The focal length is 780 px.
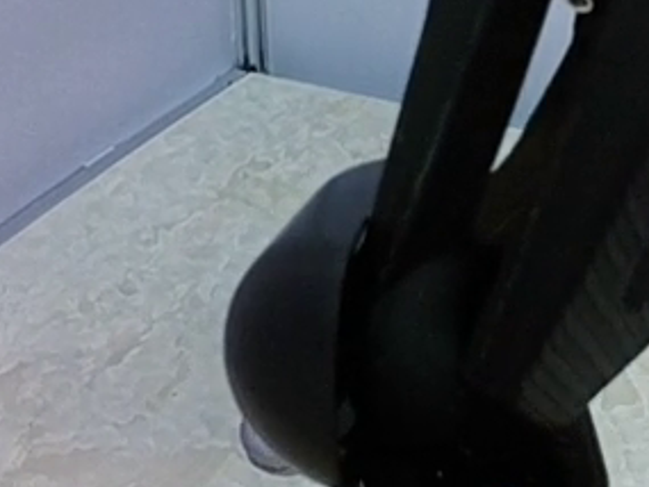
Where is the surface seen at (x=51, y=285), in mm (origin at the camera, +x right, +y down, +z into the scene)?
(-222, 39, 608)

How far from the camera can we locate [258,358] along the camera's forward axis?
70 millimetres

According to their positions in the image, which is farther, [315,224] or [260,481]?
[260,481]

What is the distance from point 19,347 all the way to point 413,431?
536 mm

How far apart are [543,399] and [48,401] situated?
1.624 ft

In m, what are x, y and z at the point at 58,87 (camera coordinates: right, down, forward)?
(-0.263, -0.142, 0.718)

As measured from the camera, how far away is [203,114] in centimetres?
84.1

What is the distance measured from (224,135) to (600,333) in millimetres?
750

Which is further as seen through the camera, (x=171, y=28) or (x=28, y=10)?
(x=171, y=28)

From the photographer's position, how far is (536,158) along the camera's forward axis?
0.312 ft

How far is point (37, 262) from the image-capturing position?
63.0cm

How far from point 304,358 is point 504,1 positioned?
0.040 meters

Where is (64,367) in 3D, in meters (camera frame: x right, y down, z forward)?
(-0.185, 0.091, 0.532)

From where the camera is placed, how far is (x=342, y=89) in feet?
3.117

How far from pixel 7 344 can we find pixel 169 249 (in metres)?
0.161

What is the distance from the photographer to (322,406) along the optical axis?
0.066 meters

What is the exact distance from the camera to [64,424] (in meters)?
0.489

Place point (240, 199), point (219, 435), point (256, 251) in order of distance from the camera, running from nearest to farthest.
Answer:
1. point (219, 435)
2. point (256, 251)
3. point (240, 199)

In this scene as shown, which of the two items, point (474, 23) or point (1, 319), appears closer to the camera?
point (474, 23)

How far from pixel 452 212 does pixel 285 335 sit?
0.021m

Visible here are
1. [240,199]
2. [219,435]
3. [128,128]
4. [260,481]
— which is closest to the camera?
[260,481]

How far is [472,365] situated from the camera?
7.0 centimetres

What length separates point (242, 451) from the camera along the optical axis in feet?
1.548
